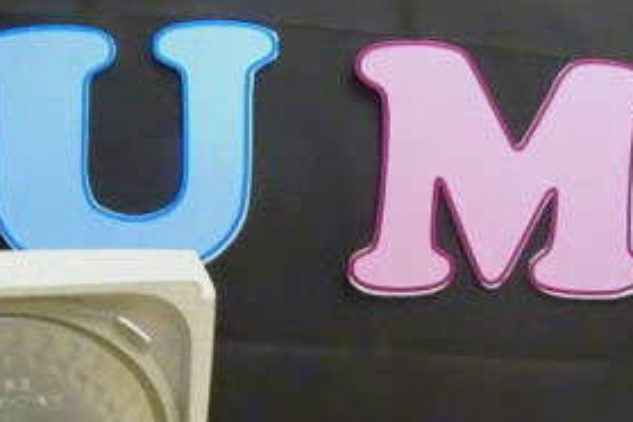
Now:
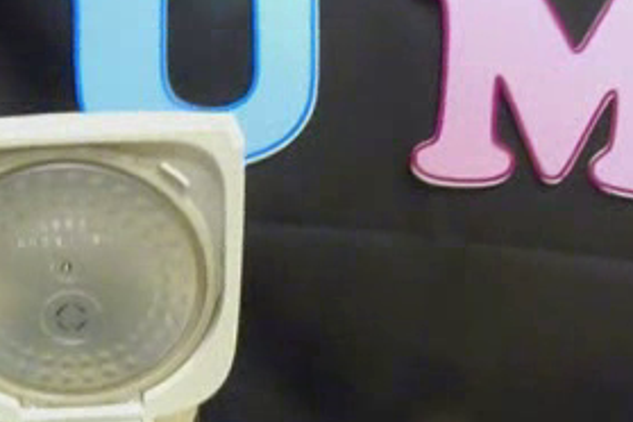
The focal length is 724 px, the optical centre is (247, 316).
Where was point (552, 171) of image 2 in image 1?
[491, 275]
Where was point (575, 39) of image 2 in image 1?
[516, 136]
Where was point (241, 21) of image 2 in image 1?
[170, 119]
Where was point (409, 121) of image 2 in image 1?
[346, 227]
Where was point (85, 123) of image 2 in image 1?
[26, 268]
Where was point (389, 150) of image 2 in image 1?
[324, 259]
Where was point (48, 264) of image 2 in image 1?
out of view
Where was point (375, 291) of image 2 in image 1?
[310, 404]
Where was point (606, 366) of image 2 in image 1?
out of view
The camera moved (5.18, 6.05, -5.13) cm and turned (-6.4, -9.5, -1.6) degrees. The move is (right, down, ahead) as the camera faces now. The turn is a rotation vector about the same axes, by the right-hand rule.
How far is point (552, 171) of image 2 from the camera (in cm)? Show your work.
Same point in image 1: (491, 275)
Lens distortion: too large to triangulate
Estimated depth ≈ 76.1 cm
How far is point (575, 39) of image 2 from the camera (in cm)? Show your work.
Same point in image 1: (516, 136)
Lens distortion: too large to triangulate
Estimated depth ≈ 70.7 cm
